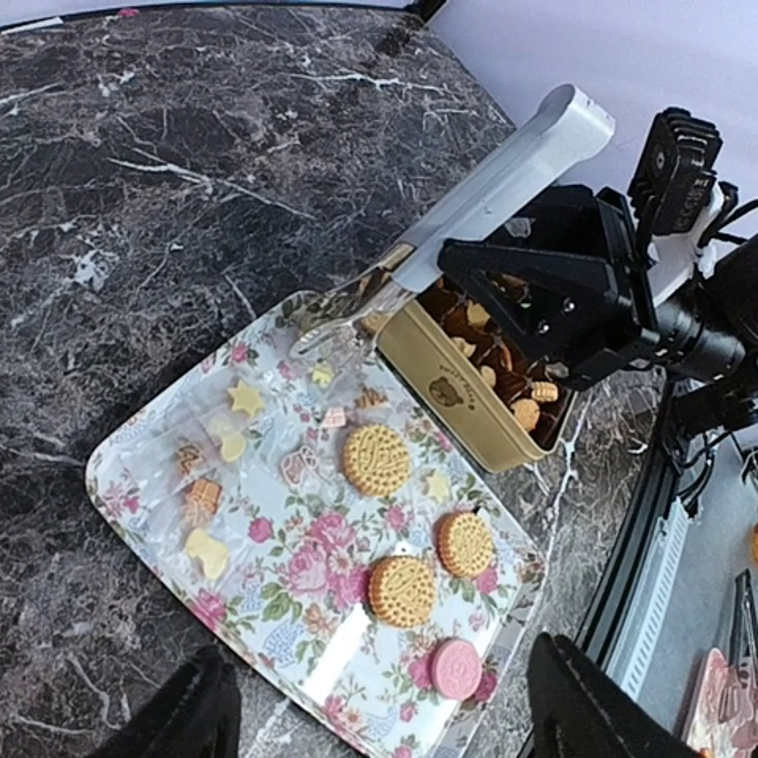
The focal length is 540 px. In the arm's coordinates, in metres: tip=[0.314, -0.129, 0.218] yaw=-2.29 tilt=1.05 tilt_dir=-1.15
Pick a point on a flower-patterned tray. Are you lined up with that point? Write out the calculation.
Flower-patterned tray: pixel (303, 537)
Where the gripper would land, going straight down: (151, 643)
Error right in the picture ≈ 0.085 m
Error up in the picture ≈ 0.070 m
Picture right, in the arm's axes = (cos(yaw), sin(yaw)) = (cos(-2.29), sin(-2.29)) = (-0.659, -0.752)
Picture up, in the arm's axes = (-sin(yaw), cos(yaw)) = (0.752, -0.659)
Move = error right × picture right + error up × picture up = 0.085 × (-0.659, -0.752) + 0.070 × (0.752, -0.659) = (-0.003, -0.110) m
New position = tip + move = (0.314, -0.129) + (-0.003, -0.110) = (0.311, -0.239) m
Length of the move = √((-0.003)² + (-0.110)²) = 0.110 m
Lined up (within 0.02 m)? 0.110 ≥ 0.02, so no
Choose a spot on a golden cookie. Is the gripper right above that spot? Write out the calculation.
Golden cookie: pixel (378, 458)
Where the gripper would land, going straight down: (151, 643)
Error right in the picture ≈ 0.131 m
Error up in the picture ≈ 0.127 m
Picture right, in the arm's axes = (cos(yaw), sin(yaw)) = (cos(-2.29), sin(-2.29)) = (-0.659, -0.752)
Picture up, in the arm's axes = (-sin(yaw), cos(yaw)) = (0.752, -0.659)
Move = error right × picture right + error up × picture up = 0.131 × (-0.659, -0.752) + 0.127 × (0.752, -0.659) = (0.009, -0.182) m
New position = tip + move = (0.314, -0.129) + (0.009, -0.182) = (0.323, -0.311) m
Length of the move = √(0.009² + (-0.182)²) = 0.182 m
Lined up (within 0.02 m)? 0.182 ≥ 0.02, so no
